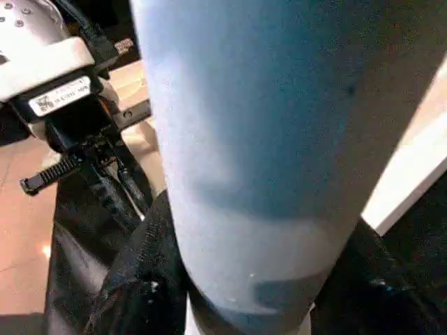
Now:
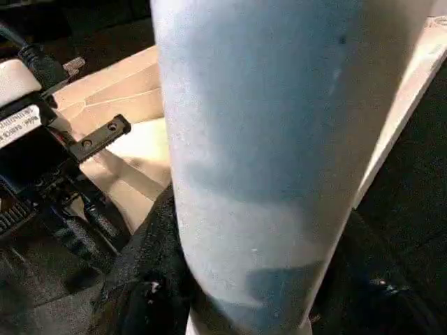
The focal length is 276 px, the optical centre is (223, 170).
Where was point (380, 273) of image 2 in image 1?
on the gripper
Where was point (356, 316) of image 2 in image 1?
on the gripper
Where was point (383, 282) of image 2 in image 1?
on the gripper
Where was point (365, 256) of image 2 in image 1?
on the gripper
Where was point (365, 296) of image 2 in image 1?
on the gripper
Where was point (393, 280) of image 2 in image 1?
on the gripper
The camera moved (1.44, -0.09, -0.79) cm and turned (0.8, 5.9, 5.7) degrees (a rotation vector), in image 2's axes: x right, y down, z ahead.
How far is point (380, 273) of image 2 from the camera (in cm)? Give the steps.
In image 1: it moves with the camera, so can't triangulate
Estimated depth ≈ 6.3 cm
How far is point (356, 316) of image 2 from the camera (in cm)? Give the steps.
In image 1: it moves with the camera, so can't triangulate
Estimated depth ≈ 6.7 cm
